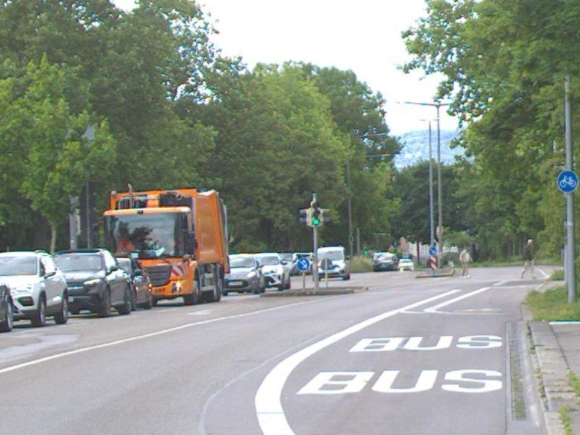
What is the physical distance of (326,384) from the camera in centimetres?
2670

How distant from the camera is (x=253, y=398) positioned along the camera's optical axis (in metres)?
24.5

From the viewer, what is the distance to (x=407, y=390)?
25484 mm

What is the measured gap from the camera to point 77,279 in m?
56.6

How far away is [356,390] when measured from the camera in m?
25.7

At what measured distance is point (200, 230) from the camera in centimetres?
7443

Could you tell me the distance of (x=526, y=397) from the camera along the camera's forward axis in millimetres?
24339

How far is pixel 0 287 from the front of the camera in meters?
48.2

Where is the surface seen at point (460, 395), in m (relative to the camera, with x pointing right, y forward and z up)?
(1.63, 25.05, -1.68)

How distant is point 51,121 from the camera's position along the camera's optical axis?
76.1 meters

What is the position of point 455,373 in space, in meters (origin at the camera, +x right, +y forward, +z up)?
(1.76, 28.05, -1.66)

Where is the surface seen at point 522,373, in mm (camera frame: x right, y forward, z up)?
(2488, 28023, -1657)

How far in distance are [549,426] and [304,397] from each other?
12.4 ft
